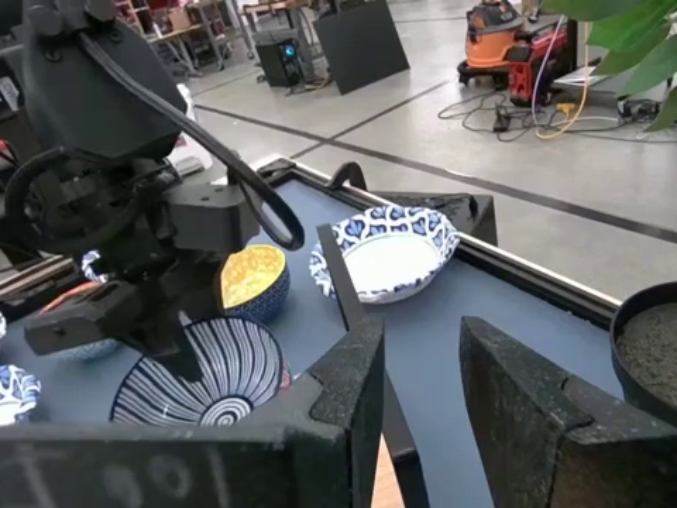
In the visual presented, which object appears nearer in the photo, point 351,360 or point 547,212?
point 351,360

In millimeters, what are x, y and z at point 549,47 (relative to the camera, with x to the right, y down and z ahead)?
(1467, -1440, 3057)

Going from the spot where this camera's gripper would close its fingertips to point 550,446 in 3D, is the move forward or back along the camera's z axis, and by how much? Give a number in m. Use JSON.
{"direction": "back", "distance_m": 0.051}

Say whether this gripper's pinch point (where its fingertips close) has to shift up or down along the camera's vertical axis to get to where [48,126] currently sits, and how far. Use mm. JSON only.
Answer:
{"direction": "up", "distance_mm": 79}

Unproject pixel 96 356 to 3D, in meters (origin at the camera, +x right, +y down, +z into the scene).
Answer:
(-0.291, 0.124, 0.581)

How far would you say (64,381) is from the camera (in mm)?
566

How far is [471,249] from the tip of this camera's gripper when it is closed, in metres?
0.47

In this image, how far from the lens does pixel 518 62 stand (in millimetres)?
3210

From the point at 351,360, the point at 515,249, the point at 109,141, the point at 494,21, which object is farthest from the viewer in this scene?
the point at 494,21

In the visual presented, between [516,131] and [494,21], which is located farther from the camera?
[494,21]

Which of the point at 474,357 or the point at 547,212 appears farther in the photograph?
the point at 547,212

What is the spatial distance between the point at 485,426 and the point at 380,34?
520.4 centimetres

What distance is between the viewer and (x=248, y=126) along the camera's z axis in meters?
4.58

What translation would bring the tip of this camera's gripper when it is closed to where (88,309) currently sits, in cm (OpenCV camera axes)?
(-15.7, 1.1, 15.6)

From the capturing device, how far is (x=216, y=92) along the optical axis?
6042 millimetres

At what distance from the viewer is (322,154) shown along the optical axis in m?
3.52

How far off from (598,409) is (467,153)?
120.15 inches

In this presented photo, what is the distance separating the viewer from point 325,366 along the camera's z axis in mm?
78

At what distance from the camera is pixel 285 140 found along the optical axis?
4.00 m

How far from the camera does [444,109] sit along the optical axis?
12.007ft

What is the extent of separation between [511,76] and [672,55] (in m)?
3.55

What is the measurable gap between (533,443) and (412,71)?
203.23 inches

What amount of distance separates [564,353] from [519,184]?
7.370 feet

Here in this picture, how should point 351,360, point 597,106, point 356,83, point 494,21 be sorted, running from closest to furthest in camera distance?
1. point 351,360
2. point 597,106
3. point 494,21
4. point 356,83

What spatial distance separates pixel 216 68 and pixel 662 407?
7.40 m

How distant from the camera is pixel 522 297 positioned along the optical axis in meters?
0.48

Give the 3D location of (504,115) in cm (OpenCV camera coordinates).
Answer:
(118.0, -98.8, 316.1)
